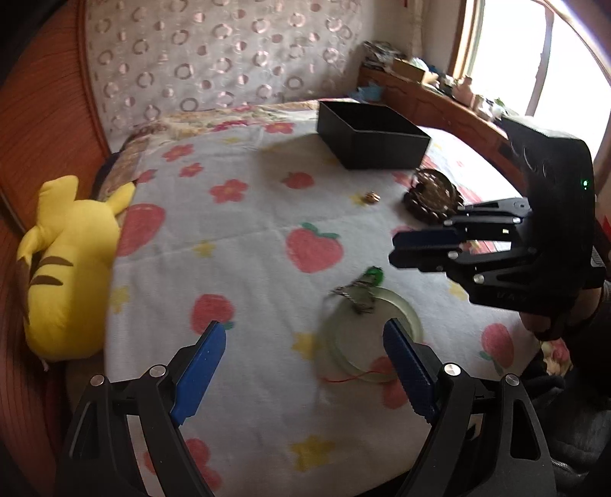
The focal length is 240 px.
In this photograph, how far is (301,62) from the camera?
59.33 inches

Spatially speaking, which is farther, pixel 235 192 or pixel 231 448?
pixel 235 192

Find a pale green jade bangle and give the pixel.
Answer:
[372,337]

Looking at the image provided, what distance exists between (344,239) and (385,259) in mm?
42

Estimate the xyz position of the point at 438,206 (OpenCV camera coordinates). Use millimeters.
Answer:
(156, -63, 240)

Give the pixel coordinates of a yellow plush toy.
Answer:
[65,264]

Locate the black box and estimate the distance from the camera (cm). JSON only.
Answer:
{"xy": [372, 134], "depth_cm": 24.0}

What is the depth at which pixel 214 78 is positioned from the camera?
137.7cm

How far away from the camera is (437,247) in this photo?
5.72 inches

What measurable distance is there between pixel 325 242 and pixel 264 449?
16.9 centimetres

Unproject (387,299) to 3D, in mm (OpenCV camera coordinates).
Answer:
(65, 31, 177)

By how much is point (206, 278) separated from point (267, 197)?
11.0 centimetres

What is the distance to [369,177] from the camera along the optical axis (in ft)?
0.904

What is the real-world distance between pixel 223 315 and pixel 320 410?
9.4cm

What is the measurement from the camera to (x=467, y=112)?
0.997m

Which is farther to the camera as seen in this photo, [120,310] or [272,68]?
[272,68]

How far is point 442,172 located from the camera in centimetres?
31.6

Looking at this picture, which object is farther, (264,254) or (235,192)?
(235,192)

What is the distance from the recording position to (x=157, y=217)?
0.214 meters

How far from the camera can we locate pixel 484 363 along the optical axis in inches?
5.62
